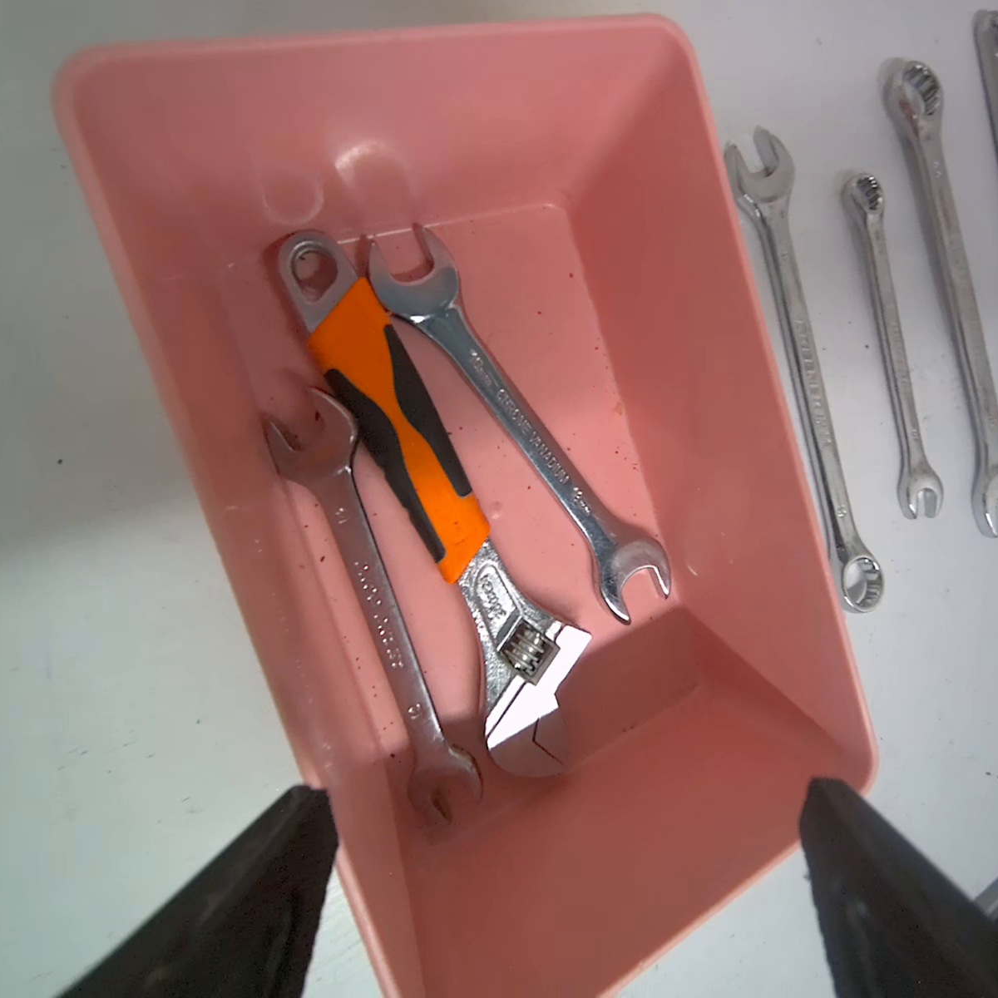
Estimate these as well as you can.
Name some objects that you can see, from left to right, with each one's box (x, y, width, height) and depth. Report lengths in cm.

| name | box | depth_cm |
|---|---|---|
| pink plastic bin | [56, 17, 820, 979] | 21.6 |
| silver open-end wrench | [264, 388, 218, 437] | 19.0 |
| silver adjustable wrench | [278, 231, 312, 546] | 21.5 |
| silver open-end wrench | [368, 225, 303, 398] | 20.8 |
| silver open-end wrench | [724, 127, 160, 485] | 27.6 |
| silver open-end wrench | [842, 172, 101, 347] | 31.7 |

